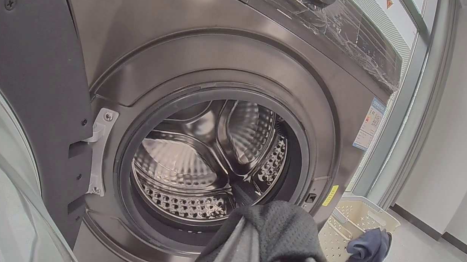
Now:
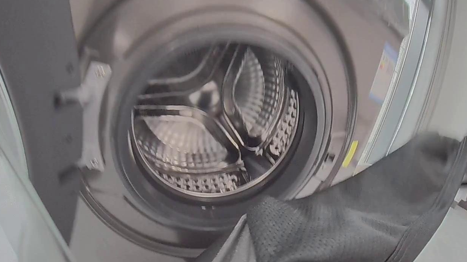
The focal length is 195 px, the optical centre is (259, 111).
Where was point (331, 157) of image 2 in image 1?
[312, 197]
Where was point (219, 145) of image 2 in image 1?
[209, 169]
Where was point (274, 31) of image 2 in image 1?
[268, 91]
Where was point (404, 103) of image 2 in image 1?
[395, 136]
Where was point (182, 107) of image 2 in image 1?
[177, 133]
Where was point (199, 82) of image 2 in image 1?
[196, 113]
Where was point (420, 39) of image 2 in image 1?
[416, 75]
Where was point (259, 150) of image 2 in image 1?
[247, 177]
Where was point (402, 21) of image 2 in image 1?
[393, 77]
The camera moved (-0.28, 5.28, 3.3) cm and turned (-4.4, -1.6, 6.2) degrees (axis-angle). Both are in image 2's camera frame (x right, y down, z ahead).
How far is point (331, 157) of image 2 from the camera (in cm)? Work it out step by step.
In image 1: (312, 197)
Lens distortion: too large to triangulate
Depth by eye ~ 36.1 cm
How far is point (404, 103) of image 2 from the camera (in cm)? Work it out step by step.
In image 1: (395, 136)
Lens distortion: too large to triangulate
Depth by eye ~ 167.6 cm
